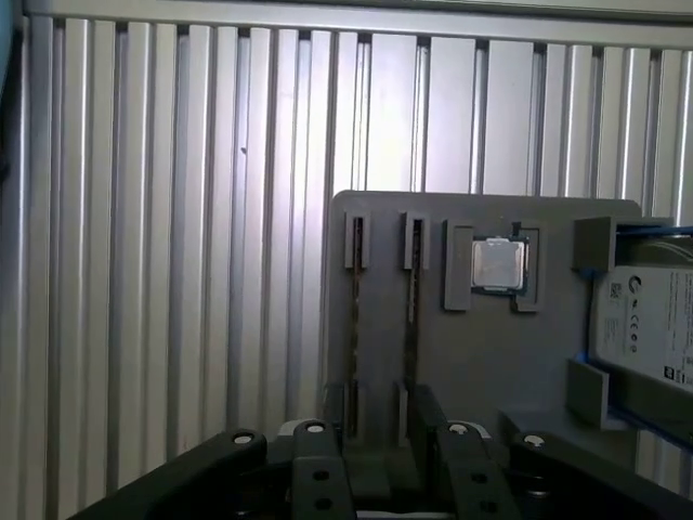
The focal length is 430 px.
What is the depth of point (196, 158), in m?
0.281
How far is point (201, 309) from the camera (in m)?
0.284
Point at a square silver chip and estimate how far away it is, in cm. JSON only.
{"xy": [499, 257], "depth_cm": 27.1}
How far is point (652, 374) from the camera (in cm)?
22.4
